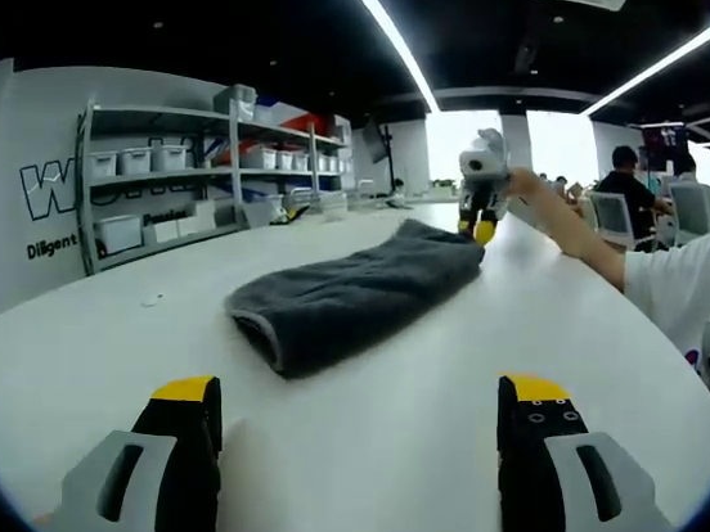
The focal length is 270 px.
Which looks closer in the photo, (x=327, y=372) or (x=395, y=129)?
(x=327, y=372)

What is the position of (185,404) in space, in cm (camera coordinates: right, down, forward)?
(-6.6, 5.4, 8.1)

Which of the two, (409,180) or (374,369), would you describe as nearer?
(374,369)

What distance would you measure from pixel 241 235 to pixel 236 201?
1.57 metres

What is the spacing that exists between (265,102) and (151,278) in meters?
4.07

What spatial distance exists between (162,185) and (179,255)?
7.053 ft

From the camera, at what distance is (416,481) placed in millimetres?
84

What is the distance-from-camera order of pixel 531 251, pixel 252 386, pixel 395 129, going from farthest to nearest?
1. pixel 395 129
2. pixel 531 251
3. pixel 252 386

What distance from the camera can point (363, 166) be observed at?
571.1cm

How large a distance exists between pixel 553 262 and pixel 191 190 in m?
3.14

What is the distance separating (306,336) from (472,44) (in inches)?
175.47

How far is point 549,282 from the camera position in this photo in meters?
0.27

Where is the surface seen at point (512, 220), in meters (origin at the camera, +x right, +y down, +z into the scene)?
(0.552, -0.158, 0.832)

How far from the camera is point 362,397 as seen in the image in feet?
0.47

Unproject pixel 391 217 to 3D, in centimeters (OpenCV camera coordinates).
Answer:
(16.0, -21.0, 117.0)

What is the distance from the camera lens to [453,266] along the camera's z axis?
11.47 inches

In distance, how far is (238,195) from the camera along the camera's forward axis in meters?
2.39

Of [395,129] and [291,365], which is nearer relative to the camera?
[291,365]

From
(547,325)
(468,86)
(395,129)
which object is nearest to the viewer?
(547,325)

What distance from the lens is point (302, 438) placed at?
11.3 centimetres

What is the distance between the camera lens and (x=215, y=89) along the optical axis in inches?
103.42

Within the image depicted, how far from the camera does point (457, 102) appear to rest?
495.6 cm

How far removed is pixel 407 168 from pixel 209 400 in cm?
671.9
